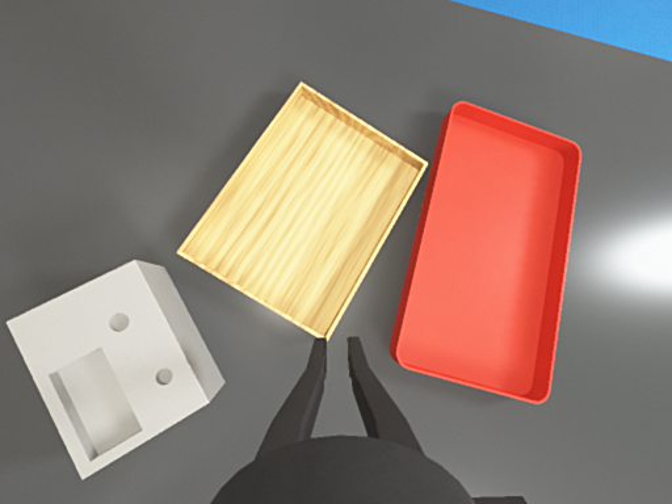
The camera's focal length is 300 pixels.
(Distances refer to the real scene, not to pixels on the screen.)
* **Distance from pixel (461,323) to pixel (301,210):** 163 mm
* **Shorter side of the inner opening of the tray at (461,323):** 126 mm
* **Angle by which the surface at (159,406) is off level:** 0°
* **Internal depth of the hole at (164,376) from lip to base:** 4 mm
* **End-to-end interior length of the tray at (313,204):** 164 mm
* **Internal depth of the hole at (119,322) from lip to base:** 4 mm
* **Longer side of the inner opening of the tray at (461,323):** 229 mm
